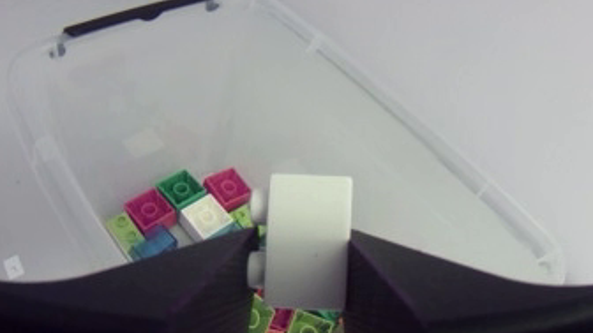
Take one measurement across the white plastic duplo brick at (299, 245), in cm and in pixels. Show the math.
Real size ≈ 3.1 cm
Opposite edges: (295, 309), (305, 174)
Size in pixels = √((305 - 295)² + (309 - 174)²) = 135 px
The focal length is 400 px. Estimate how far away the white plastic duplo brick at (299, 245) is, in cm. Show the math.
Distance from the camera = focal length · real size / size in pixels = 400 · 3.1 / 135 = 9.2 cm
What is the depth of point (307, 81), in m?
0.267
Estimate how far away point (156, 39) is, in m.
0.236
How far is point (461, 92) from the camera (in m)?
0.451
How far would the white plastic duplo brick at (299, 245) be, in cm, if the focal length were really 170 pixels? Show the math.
Distance from the camera = focal length · real size / size in pixels = 170 · 3.1 / 135 = 3.9 cm
